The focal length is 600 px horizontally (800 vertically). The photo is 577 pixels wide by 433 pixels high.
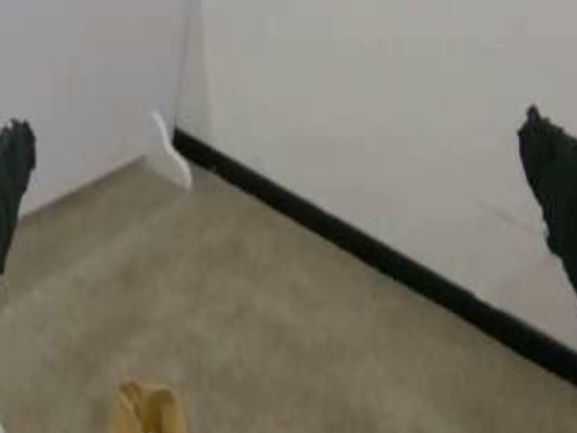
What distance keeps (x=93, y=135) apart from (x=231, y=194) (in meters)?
0.359

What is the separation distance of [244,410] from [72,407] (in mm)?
265

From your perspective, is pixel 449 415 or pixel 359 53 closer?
pixel 449 415

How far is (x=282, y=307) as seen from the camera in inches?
47.03

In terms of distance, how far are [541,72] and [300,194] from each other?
0.550 m

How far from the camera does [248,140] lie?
146.9cm

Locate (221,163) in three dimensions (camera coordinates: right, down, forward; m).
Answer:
(-0.171, -0.102, 1.508)

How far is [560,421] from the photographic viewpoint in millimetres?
1164

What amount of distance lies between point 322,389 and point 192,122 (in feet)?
2.264

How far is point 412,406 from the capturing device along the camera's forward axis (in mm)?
1082

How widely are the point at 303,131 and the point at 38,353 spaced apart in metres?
0.707

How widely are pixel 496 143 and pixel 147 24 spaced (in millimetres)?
769

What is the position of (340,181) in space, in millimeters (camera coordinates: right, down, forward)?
(117, -62, 1386)

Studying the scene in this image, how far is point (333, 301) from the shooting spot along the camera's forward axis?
1.252 metres

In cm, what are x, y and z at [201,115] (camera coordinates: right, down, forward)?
(-22.3, -19.5, 151.5)

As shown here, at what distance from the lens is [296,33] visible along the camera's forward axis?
1363 millimetres

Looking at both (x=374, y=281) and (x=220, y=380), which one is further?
(x=374, y=281)

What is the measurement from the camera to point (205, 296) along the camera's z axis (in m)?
1.157

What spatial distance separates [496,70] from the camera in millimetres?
1196

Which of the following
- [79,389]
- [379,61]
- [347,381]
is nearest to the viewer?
[79,389]

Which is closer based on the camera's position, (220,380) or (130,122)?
(220,380)

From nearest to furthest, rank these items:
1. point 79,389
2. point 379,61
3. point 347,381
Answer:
1. point 79,389
2. point 347,381
3. point 379,61

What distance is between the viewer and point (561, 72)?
3.762ft
